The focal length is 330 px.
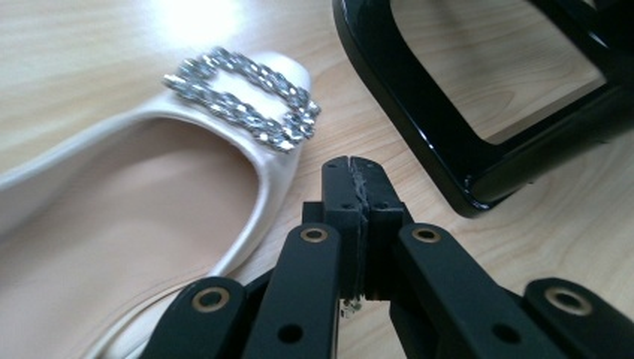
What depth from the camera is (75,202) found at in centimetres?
13.6

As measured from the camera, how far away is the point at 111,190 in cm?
14.2

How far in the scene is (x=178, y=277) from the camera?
0.134 meters

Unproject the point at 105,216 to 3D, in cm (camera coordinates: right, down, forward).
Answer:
(-9.0, 1.5, 13.7)

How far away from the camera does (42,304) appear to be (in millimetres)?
119

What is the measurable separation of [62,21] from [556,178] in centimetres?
31.2

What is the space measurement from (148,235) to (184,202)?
0.066ft

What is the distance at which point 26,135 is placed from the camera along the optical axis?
0.142 meters

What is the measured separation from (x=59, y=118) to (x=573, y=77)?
36.7 centimetres

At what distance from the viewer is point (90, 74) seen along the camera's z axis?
16.2 centimetres

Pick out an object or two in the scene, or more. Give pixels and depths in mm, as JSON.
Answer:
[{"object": "buckle", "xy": [242, 100], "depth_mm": 131}, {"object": "cream shoe", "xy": [151, 217], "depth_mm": 141}]

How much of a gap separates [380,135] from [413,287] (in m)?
0.137

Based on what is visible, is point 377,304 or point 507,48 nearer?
point 377,304

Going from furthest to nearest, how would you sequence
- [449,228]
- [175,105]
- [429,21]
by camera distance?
[429,21], [449,228], [175,105]

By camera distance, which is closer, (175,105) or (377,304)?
(175,105)

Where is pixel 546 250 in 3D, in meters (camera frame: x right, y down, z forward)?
(0.135, 0.042, 0.190)

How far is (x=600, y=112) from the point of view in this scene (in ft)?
0.381

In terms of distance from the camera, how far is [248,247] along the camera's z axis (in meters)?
0.139
